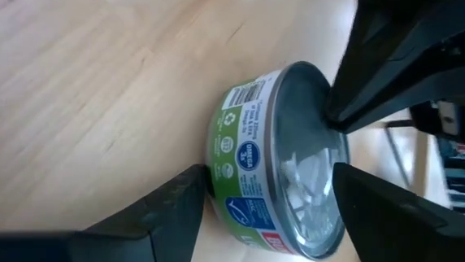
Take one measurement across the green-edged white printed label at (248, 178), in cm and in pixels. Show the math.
Physical size ≈ 7.0 cm
Edge pixels: (242, 85), (254, 246)
Apparent size = √((254 - 242)² + (246 - 85)²) = 161 px
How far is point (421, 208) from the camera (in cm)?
6.6
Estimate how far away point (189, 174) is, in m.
0.094
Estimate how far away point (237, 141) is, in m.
0.101
